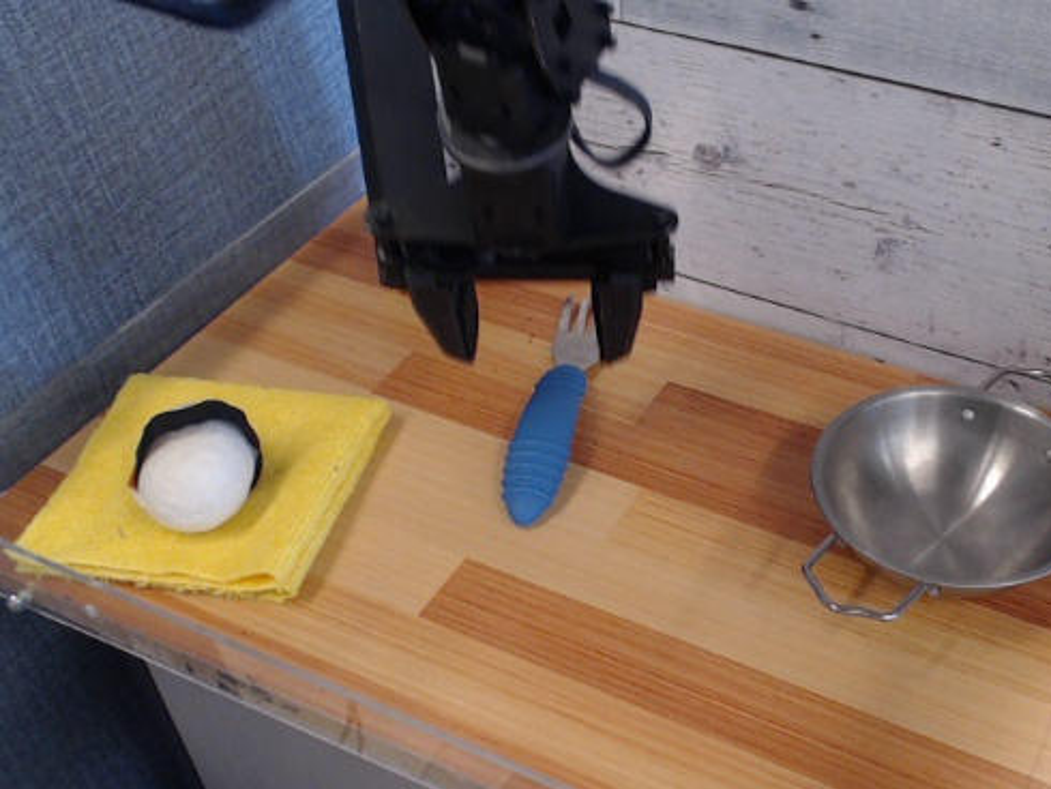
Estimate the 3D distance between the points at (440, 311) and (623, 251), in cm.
6.8
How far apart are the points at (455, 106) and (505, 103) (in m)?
0.018
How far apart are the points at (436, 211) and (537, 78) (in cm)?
7.9
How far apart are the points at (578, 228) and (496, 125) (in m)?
0.057
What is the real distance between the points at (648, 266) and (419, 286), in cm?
7.8
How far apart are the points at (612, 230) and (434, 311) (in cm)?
7.1
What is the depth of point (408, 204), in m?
0.432
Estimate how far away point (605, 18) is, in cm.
37.8
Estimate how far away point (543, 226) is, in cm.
41.7
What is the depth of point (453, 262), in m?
0.443
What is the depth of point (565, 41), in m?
0.356
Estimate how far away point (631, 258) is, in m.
0.439
